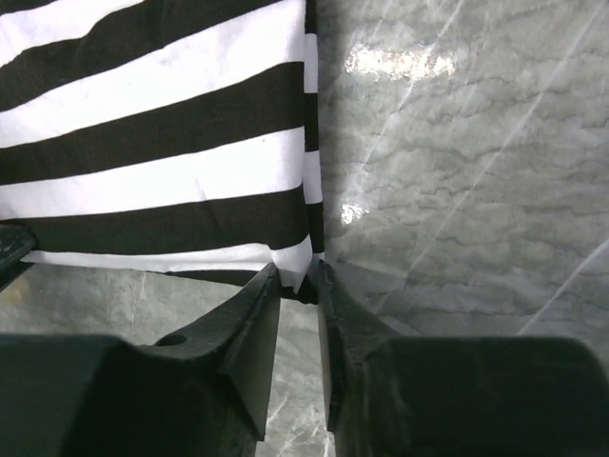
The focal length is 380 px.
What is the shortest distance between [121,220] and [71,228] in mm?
37

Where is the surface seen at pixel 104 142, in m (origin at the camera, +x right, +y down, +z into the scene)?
(-0.089, -0.036, 0.159)

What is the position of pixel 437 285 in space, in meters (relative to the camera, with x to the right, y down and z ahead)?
(0.044, 0.021, 0.132)

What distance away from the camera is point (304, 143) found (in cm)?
13.2

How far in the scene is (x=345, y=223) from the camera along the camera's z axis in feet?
0.47

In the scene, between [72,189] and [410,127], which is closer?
[410,127]

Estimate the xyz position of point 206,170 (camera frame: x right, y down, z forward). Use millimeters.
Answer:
(-39, -21, 138)

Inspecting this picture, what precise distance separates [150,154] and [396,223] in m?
0.10

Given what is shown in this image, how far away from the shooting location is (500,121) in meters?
0.11

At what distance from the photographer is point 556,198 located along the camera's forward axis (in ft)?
0.36

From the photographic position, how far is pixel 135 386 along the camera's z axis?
4.0cm

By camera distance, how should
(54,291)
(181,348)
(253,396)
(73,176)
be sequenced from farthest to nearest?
1. (54,291)
2. (73,176)
3. (253,396)
4. (181,348)

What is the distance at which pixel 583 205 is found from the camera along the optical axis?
10.6 cm

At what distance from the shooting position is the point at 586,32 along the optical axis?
0.10 metres

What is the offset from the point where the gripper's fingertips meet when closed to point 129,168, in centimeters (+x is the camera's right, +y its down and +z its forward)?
(-7.1, -4.2, 0.6)

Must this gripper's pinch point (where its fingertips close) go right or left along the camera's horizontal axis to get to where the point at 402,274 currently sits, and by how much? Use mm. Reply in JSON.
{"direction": "right", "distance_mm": 38}

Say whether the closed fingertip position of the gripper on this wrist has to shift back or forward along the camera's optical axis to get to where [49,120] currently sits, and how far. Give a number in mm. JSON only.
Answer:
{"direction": "forward", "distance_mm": 21}

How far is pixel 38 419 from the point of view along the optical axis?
30 millimetres

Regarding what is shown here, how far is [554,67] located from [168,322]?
0.669 feet

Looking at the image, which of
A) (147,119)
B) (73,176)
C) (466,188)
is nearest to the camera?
(466,188)

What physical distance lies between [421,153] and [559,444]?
0.10 metres

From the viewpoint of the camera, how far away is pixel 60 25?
0.515 ft

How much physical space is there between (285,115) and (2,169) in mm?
178

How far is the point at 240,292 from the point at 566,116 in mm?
105

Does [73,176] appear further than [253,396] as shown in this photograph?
Yes

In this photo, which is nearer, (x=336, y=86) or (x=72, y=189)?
(x=336, y=86)

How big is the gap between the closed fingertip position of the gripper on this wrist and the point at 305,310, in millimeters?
21
